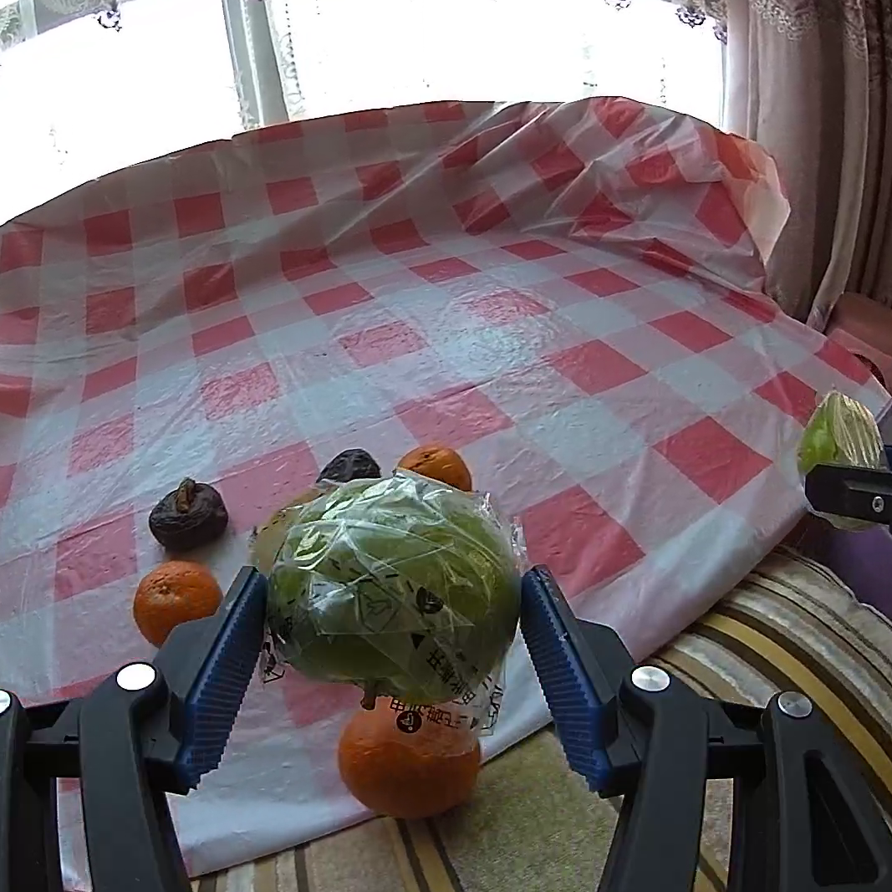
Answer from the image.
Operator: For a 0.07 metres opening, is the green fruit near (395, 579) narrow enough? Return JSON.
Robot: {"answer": true}
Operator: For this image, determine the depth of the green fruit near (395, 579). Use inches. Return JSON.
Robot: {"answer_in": 3.6}
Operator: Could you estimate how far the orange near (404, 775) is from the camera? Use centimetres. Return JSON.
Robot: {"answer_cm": 12.8}
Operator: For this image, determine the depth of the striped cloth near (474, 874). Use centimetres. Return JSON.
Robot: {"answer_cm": 11.8}
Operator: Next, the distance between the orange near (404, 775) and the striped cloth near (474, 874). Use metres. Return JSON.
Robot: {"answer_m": 0.045}
